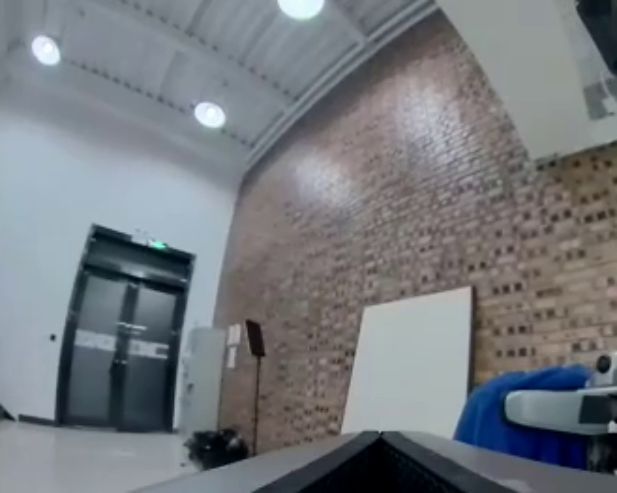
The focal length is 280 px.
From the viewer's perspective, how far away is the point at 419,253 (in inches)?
74.49

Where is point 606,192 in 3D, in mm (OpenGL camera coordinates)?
(1490, 361, -977)

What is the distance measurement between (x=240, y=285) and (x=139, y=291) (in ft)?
6.137

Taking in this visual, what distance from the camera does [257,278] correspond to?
3989 mm

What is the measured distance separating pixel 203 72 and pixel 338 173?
3647 mm

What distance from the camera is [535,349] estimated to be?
105.0 centimetres

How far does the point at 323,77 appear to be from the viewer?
14.316 feet

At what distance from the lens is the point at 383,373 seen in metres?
1.649

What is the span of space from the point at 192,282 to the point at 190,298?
308 mm

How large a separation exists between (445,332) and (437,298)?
0.777 ft

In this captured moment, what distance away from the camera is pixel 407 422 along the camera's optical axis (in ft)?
4.374

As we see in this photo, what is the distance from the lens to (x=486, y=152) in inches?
66.83

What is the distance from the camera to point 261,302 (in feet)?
12.010

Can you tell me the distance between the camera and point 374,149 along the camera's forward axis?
279.0 cm

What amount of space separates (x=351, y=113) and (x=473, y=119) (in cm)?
184.9

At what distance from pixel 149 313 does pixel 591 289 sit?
18.429 ft

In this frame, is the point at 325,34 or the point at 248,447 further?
the point at 325,34

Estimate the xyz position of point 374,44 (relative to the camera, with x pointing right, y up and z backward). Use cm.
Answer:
(79.5, 294.2, -367.9)

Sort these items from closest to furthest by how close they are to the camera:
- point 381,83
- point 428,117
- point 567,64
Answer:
1. point 567,64
2. point 428,117
3. point 381,83

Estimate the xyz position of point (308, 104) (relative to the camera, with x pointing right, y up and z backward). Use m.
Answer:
(-0.065, 2.416, -4.739)

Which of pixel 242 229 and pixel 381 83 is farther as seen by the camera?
pixel 242 229

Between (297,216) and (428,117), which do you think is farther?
(297,216)

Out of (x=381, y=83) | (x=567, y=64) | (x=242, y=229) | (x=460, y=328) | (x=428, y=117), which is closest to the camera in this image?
(x=567, y=64)
